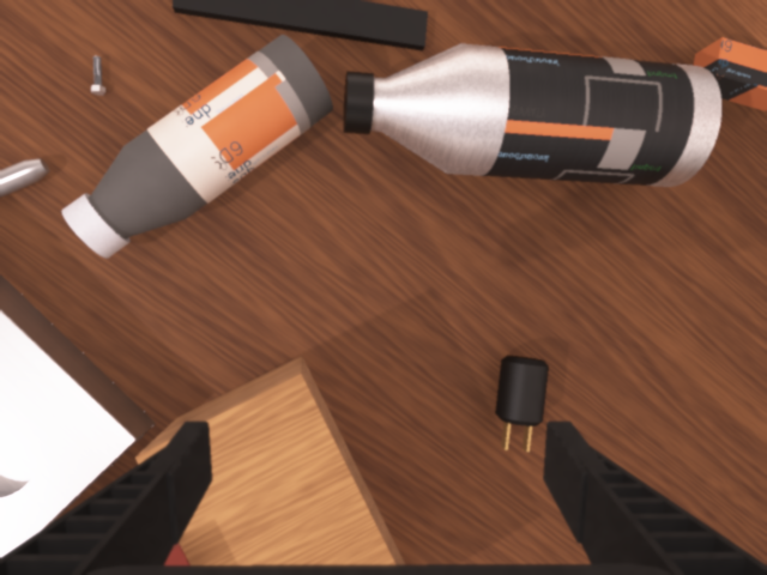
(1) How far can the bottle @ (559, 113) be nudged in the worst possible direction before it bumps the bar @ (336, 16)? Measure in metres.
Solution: 0.022 meters
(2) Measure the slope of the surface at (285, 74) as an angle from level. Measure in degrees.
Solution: 4°
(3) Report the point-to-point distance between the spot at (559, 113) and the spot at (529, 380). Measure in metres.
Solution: 0.139 meters
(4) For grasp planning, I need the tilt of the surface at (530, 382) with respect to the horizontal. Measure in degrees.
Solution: 2°
